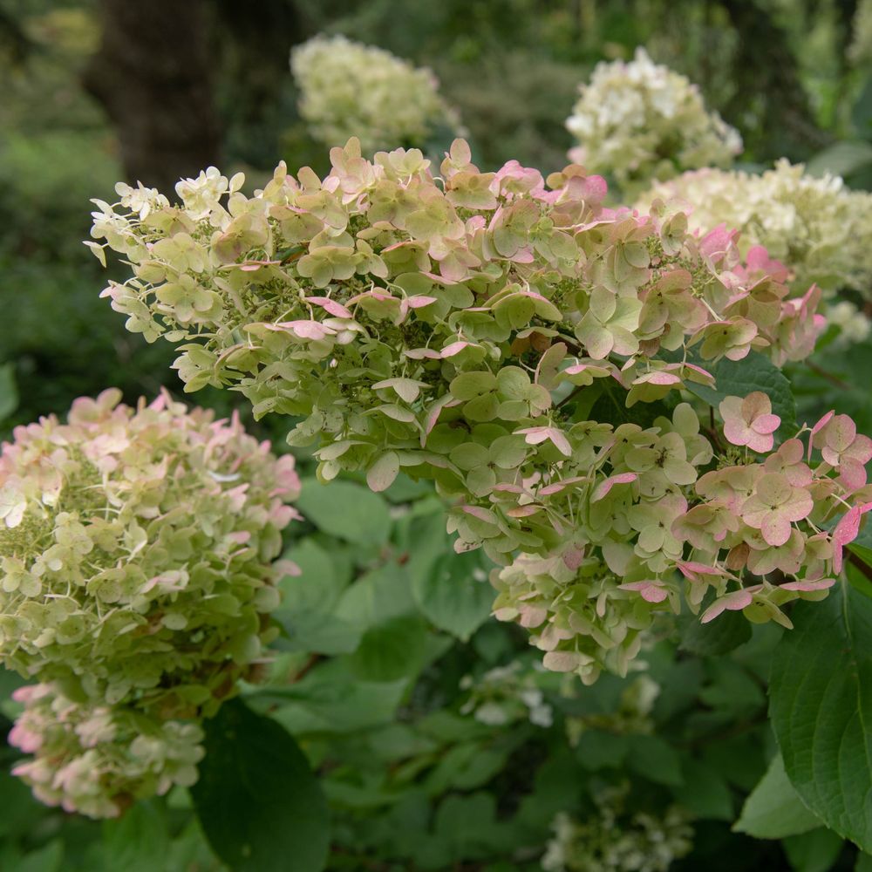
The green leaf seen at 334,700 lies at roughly twenty-seven inches from the camera.
